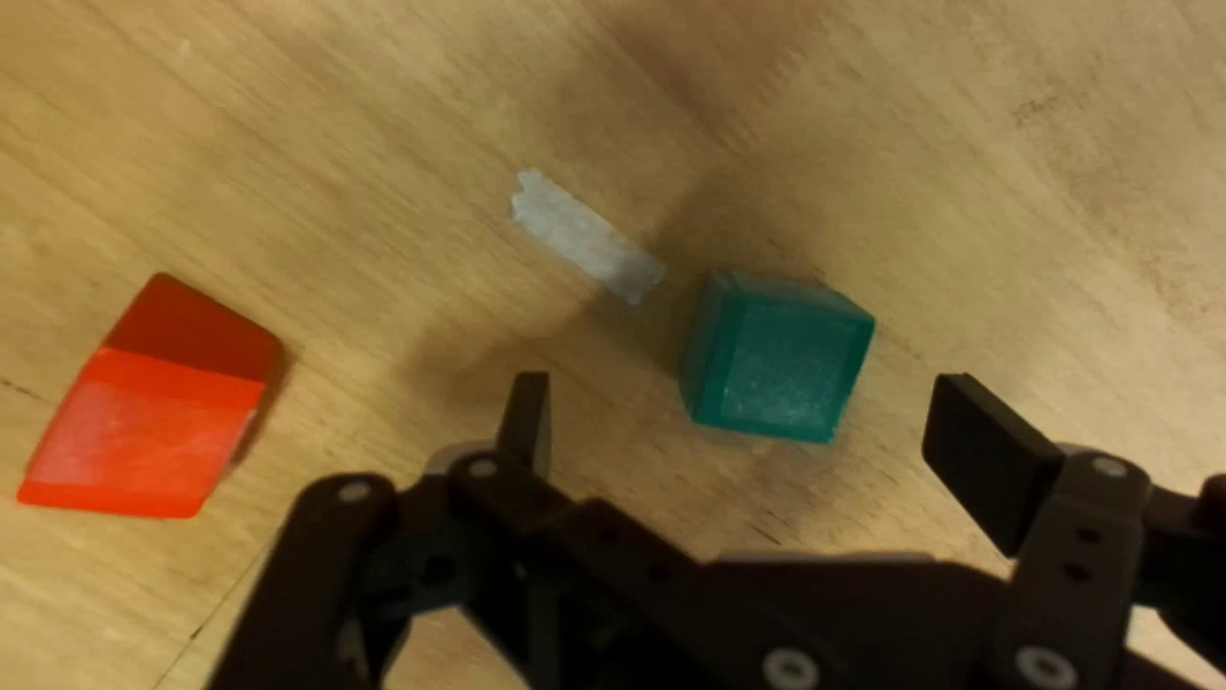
Query: Estimate, in the real 3D scene, the distance from the green block @ 781,336 to the whitish tape strip @ 563,223.
Result: About 5.6 cm.
Query: What's the depth to the green block @ 781,336?
Result: About 14.7 cm.
Query: Looking at the picture, what's the actual width of the whitish tape strip @ 563,223?
Result: About 1.3 cm.
Query: Tell me how long the whitish tape strip @ 563,223 is, end to end.
Result: About 3.8 cm.
Query: How wide is the orange block @ 176,381 from the gripper's point of view?
Result: About 3.3 cm.
